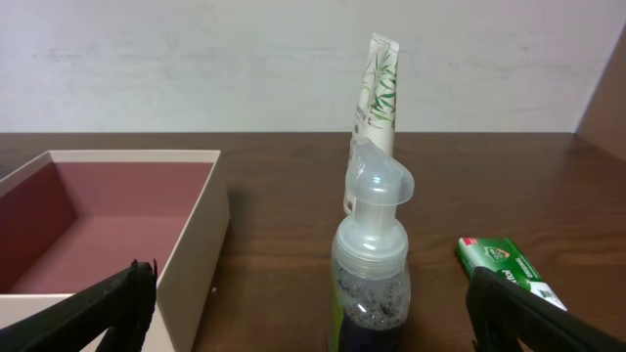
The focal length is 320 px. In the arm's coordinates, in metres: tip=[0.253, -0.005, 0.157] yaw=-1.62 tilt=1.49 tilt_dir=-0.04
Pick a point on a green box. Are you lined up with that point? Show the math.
Green box: at (494, 253)
Where the gripper would land, going straight down: below the image
Gap right in the image: about 0.169 m
Gap up in the image: about 0.163 m
Image right, in the arm's axes = (cos(yaw), sin(yaw)) = (cos(-1.62), sin(-1.62)) = (-0.049, -0.999)
Image up, in the arm's axes = (-sin(yaw), cos(yaw)) = (0.999, -0.049)
Move = gap right * image right + gap up * image up = 0.169 * (-0.049, -0.999) + 0.163 * (0.999, -0.049) = (0.155, -0.177) m
New position = tip + move = (0.253, -0.005) + (0.155, -0.177) = (0.408, -0.182) m
Distance to move = sqrt(0.155^2 + (-0.177)^2) = 0.235 m
Lined up (within 0.02 m)? 0.235 >= 0.02, so no
